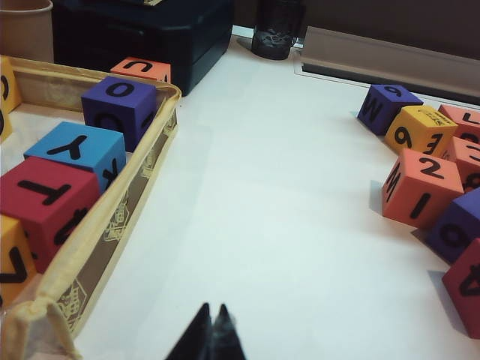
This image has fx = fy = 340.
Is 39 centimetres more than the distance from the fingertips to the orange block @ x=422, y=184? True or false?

True

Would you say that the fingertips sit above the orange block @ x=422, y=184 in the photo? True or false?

False

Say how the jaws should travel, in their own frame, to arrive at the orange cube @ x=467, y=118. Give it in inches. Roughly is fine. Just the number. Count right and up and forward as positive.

(11, -2, 14)

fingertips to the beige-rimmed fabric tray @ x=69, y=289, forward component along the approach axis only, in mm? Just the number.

67

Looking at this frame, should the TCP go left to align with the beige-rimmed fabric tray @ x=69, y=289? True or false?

True

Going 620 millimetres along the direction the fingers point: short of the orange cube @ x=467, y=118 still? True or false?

False

